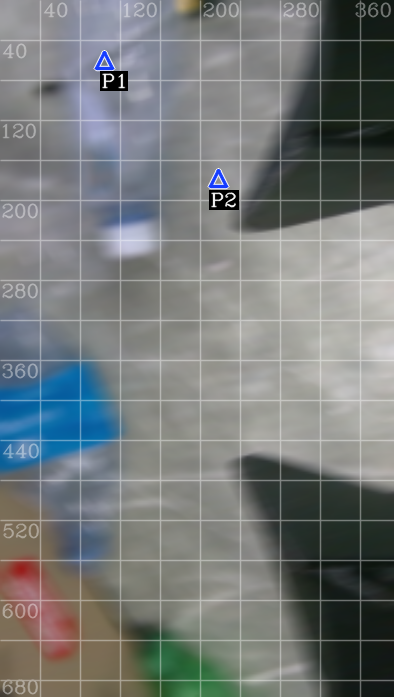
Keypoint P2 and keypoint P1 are 3 inches apart.
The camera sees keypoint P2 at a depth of 9 inches.
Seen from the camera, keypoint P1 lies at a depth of 8 inches.
